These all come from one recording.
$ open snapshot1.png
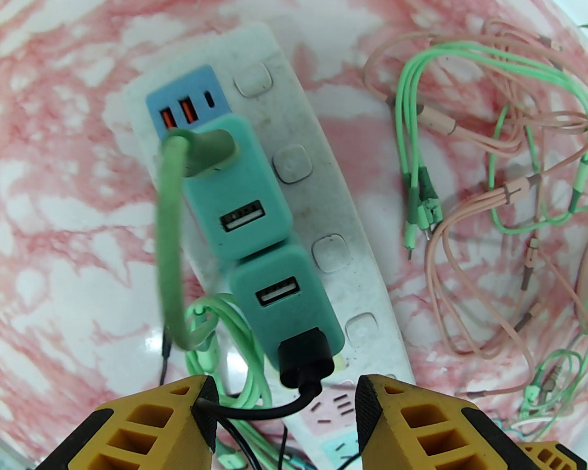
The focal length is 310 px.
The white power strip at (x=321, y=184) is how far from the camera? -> 13 centimeters
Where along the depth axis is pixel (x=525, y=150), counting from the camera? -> 16 centimeters
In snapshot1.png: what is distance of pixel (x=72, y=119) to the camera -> 15 centimeters
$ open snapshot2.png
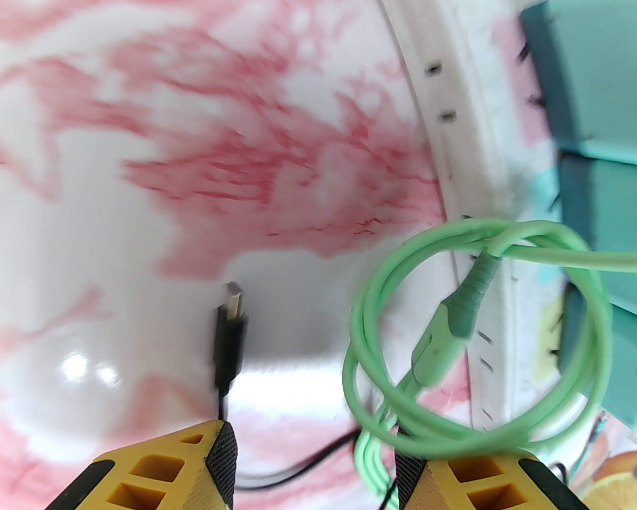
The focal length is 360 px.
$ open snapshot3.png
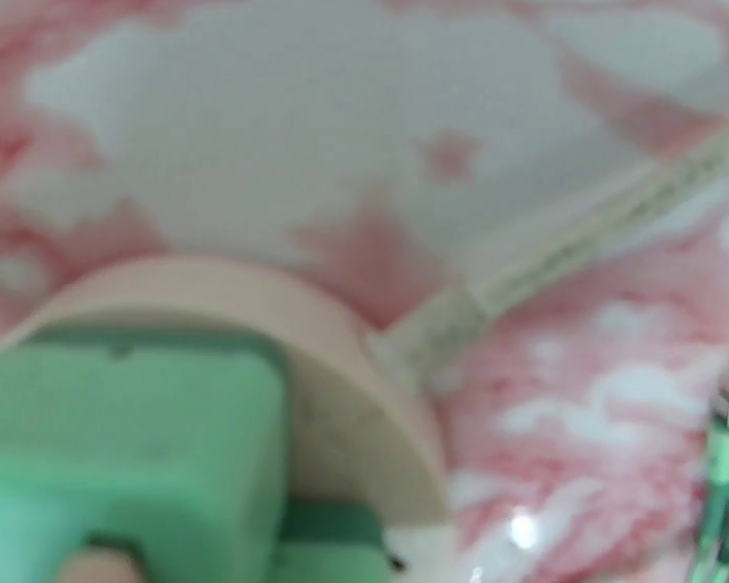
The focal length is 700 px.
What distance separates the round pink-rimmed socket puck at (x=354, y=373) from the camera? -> 10 centimeters
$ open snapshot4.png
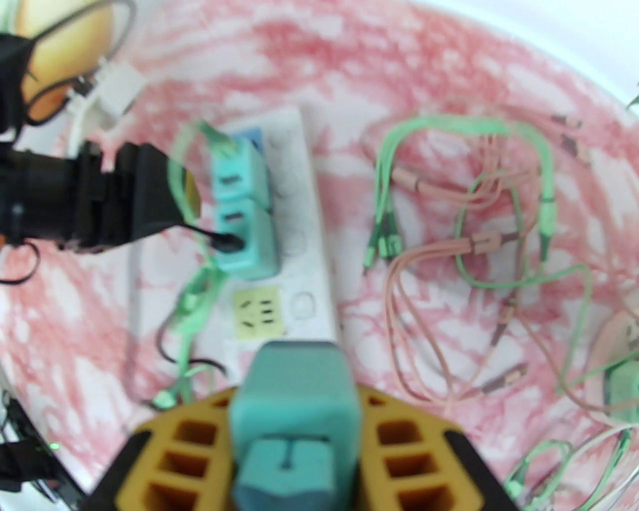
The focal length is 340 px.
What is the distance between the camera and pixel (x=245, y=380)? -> 7 centimeters
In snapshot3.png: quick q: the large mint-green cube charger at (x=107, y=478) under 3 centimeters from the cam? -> nope
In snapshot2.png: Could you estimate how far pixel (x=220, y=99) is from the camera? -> 8 centimeters
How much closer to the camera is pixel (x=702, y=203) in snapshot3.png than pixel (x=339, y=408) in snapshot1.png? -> 3 centimeters
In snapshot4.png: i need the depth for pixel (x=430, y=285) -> 22 centimeters
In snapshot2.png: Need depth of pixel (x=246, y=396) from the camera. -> 10 centimeters
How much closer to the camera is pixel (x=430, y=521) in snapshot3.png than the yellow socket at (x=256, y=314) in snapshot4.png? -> 11 centimeters
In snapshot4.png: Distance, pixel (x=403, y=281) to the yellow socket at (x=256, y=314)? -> 10 centimeters
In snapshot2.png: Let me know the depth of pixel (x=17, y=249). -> 7 centimeters
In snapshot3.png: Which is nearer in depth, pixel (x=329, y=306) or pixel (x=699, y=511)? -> pixel (x=329, y=306)
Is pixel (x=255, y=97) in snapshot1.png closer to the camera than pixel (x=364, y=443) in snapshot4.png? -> nope
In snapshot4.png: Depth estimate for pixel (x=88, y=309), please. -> 29 centimeters
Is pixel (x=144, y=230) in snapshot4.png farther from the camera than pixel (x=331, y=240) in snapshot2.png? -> yep
